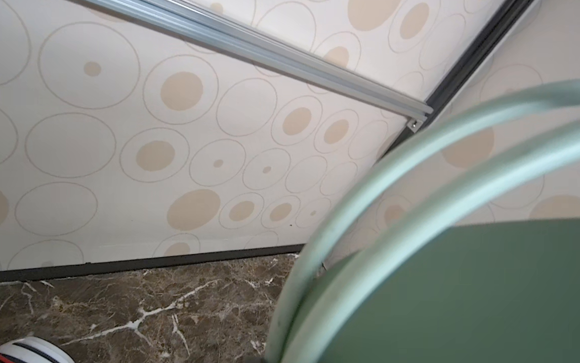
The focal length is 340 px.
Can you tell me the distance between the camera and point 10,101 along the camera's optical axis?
1.184 ft

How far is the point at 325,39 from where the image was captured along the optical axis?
0.516 m

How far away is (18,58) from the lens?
339 mm

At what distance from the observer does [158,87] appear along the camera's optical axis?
17.19 inches

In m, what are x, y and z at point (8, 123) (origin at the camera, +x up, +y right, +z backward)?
(0.063, -0.323, -0.375)

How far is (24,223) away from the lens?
471 mm

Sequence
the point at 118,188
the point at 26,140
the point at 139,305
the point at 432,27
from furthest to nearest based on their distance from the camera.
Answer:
1. the point at 432,27
2. the point at 139,305
3. the point at 118,188
4. the point at 26,140

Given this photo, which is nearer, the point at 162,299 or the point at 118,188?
the point at 118,188

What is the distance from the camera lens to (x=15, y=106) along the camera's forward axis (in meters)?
0.366

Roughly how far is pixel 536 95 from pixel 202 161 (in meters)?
0.535

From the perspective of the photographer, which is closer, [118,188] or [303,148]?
[118,188]

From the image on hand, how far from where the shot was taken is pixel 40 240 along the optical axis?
502 millimetres

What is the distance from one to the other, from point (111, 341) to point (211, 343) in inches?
6.30

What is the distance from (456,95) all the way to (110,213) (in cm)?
71.5

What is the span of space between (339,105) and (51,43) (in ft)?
1.474

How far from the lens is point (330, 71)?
1.701 ft

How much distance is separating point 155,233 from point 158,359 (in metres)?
0.207

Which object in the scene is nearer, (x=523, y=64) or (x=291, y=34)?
(x=291, y=34)

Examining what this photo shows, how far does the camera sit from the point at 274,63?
1.502 feet

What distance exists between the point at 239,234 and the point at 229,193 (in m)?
0.144

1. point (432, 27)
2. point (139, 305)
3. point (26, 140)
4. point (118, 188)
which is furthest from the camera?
point (432, 27)

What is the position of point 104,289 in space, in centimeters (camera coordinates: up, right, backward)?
(-16.4, -30.3, -53.7)

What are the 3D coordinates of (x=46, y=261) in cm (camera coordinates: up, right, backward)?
(-12.1, -39.2, -52.7)
